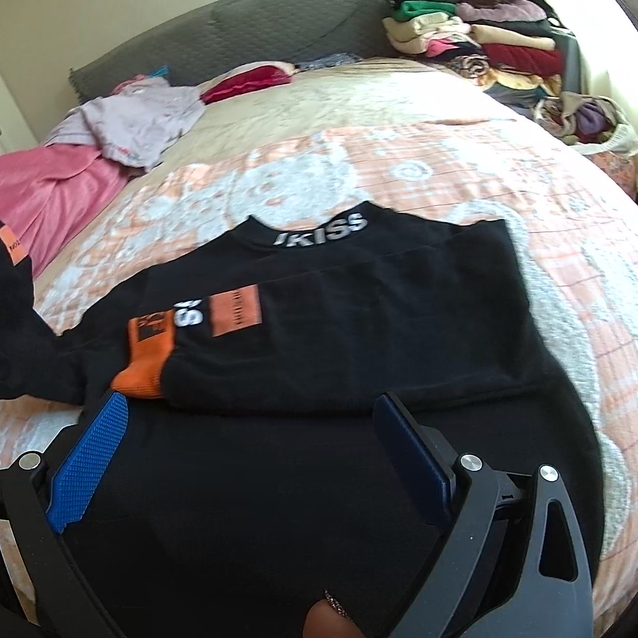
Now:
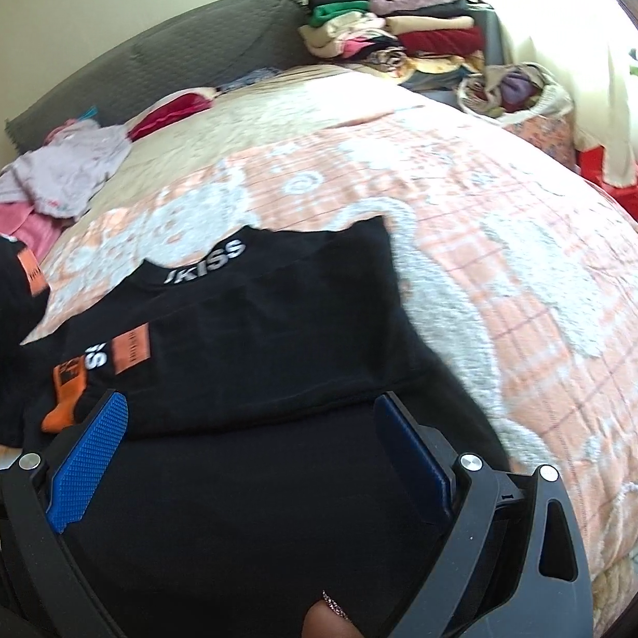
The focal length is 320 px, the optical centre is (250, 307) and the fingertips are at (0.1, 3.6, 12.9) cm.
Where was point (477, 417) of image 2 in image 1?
[587, 427]
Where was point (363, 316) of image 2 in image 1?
[497, 314]
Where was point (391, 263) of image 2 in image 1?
[518, 267]
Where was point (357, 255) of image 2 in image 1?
[487, 253]
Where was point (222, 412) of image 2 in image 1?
[355, 394]
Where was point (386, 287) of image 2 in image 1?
[517, 290]
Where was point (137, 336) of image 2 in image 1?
[243, 297]
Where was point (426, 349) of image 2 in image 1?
[551, 356]
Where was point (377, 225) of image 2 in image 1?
[501, 228]
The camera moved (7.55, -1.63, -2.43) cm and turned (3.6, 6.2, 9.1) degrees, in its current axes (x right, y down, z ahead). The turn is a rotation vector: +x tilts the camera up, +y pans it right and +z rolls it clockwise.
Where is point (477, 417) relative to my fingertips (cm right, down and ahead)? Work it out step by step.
Match in image 1: (587, 427)
Lens distortion: too large to triangulate
Estimated depth ≈ 14.1 cm
Right of the camera ≈ 13.0 cm
Down from the camera ≈ 6.3 cm
Offset = (right, down, depth) - fingertips = (13.0, 6.3, 14.1) - (0.1, 3.6, 12.9) = (12.9, 2.7, 1.2) cm
Between the fingers? no
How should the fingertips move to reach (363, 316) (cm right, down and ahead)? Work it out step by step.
Match in image 1: (497, 314)
Lens distortion: too large to triangulate
Estimated depth ≈ 22.3 cm
Right of the camera ≈ 8.3 cm
Down from the camera ≈ 0.6 cm
Offset = (right, down, depth) - fingertips = (8.3, 0.6, 22.3) - (0.1, 3.6, 12.9) = (8.2, -3.0, 9.4) cm
Between the fingers? no
